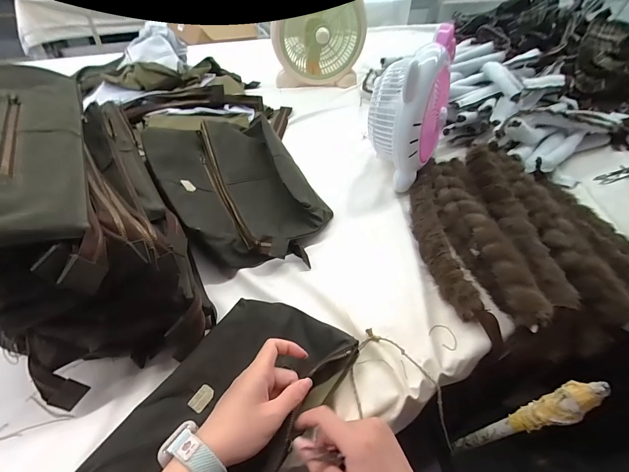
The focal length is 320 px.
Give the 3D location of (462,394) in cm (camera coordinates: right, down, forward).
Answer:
(34.2, 36.7, 73.9)

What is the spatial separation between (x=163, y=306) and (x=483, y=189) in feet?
2.004

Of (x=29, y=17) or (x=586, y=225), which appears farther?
(x=29, y=17)

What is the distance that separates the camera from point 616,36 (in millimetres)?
1153

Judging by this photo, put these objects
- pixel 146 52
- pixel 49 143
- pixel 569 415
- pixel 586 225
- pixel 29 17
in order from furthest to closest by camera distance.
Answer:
pixel 29 17 > pixel 146 52 > pixel 586 225 > pixel 49 143 > pixel 569 415

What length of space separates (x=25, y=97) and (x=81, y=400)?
38.4 cm

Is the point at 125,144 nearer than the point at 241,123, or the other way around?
the point at 125,144

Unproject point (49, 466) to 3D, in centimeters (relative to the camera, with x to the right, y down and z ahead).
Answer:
(-28.1, 24.5, 33.9)

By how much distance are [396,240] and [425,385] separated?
0.251 metres

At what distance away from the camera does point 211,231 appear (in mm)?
486

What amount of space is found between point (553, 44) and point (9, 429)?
189.3cm

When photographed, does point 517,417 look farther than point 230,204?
No

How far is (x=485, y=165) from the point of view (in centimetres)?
67.1

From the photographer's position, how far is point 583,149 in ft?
3.095

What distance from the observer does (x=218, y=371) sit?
0.394 metres

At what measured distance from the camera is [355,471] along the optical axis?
298 mm

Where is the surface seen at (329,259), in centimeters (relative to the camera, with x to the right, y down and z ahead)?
(2.5, 4.0, 55.3)

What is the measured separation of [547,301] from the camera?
436 millimetres

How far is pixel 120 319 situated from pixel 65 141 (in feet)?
0.691

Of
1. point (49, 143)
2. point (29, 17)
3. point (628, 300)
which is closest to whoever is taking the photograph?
point (49, 143)

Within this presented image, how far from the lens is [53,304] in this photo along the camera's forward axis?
12.54 inches

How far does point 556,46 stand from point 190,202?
5.009 feet

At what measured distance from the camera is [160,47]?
2.386 feet
